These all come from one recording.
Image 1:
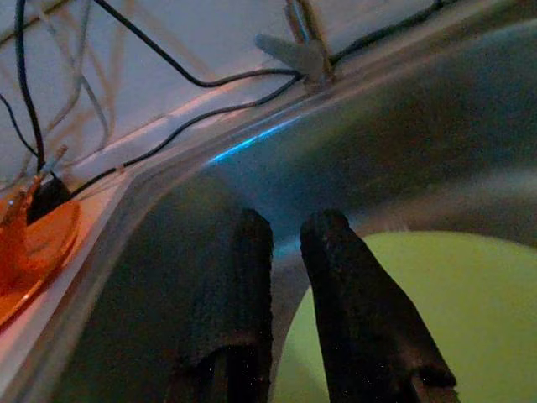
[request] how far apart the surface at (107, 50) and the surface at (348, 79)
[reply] roughly 29.5 centimeters
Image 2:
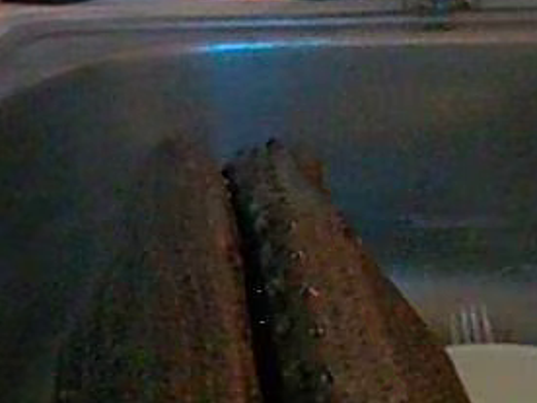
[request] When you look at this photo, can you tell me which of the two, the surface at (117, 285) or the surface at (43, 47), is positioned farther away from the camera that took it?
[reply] the surface at (43, 47)
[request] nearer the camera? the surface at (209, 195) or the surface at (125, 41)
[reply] the surface at (209, 195)
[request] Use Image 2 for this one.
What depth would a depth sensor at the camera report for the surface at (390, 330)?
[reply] roughly 6.9 centimeters
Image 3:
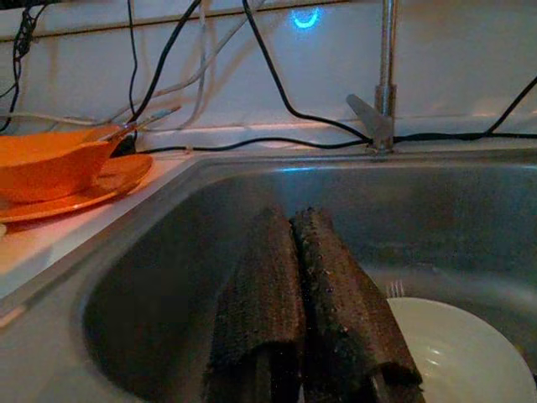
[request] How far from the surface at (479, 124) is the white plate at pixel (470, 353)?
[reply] roughly 32.2 centimeters
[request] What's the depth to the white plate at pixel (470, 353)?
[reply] roughly 31.3 centimeters
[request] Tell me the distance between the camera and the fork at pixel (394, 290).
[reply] roughly 45.3 centimeters
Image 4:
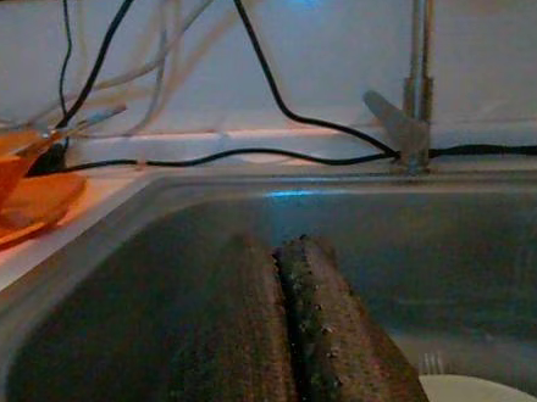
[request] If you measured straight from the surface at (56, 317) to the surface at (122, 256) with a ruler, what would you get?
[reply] roughly 9.5 centimeters
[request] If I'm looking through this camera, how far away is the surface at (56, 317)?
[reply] roughly 27.5 centimeters
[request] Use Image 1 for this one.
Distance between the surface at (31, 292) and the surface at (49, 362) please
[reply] roughly 10.5 centimeters
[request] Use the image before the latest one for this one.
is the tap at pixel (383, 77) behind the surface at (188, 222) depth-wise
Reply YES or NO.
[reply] YES
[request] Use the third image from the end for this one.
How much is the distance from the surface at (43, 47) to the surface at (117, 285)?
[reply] roughly 40.6 centimeters
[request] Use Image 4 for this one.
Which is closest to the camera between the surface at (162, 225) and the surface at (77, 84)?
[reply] the surface at (162, 225)
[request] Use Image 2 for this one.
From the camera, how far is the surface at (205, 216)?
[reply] roughly 7.4 centimeters
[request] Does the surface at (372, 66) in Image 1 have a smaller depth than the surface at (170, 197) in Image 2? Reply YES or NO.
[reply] NO
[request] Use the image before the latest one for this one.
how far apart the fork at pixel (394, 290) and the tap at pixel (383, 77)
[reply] roughly 28.7 centimeters
